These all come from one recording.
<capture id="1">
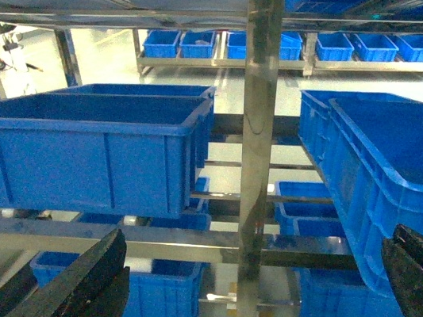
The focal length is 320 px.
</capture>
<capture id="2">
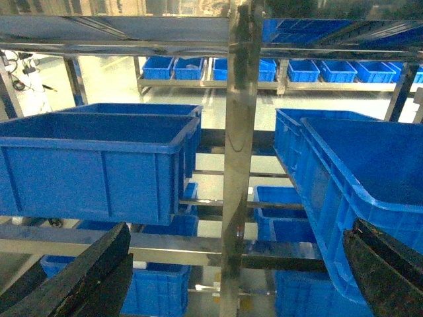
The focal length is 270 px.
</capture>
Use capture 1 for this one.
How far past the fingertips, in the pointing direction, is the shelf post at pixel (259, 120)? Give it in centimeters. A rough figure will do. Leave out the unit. 30
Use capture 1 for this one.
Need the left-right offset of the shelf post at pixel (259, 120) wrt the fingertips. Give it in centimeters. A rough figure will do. right 3
